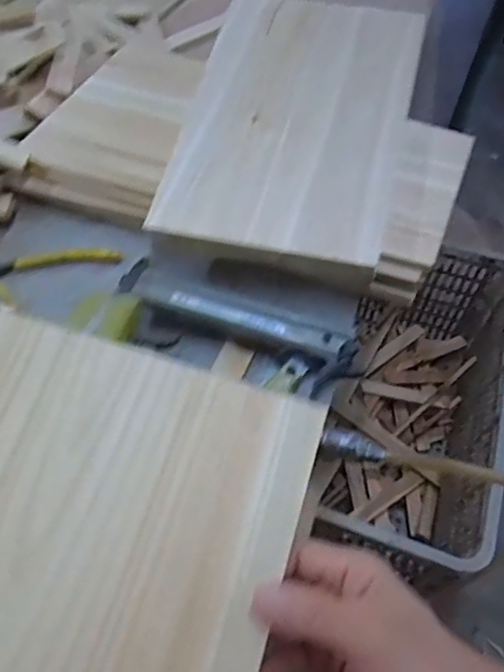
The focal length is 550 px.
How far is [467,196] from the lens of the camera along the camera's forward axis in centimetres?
156.8

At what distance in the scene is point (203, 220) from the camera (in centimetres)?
46.5

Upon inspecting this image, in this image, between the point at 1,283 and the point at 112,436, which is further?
the point at 1,283

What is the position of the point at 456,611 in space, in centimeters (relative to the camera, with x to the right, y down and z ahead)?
(36.4, 49.0, 97.9)

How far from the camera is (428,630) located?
269mm

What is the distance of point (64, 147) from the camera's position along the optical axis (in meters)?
0.568

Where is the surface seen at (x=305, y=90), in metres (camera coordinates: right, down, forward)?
(0.056, -0.257, 0.573)

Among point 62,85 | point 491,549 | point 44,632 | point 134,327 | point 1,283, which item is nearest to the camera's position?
point 44,632

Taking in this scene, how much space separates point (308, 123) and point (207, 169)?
0.399 ft

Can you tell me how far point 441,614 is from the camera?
982 mm

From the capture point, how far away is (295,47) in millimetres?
617

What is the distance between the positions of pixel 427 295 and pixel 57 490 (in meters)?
1.034

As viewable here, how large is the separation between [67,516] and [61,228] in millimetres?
349

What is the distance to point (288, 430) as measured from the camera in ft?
1.043

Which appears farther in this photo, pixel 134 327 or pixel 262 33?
pixel 262 33

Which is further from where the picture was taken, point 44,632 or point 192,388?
point 192,388

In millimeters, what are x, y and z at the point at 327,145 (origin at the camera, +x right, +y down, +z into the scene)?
(73, -185, 531)

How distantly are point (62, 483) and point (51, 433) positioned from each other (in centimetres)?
2.7

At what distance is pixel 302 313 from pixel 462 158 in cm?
22.8

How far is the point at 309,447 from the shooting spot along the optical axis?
12.50 inches

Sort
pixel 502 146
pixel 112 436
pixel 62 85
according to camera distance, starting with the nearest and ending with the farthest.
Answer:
pixel 112 436 → pixel 62 85 → pixel 502 146

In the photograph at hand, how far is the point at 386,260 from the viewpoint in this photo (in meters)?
0.477

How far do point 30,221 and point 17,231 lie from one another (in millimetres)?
16
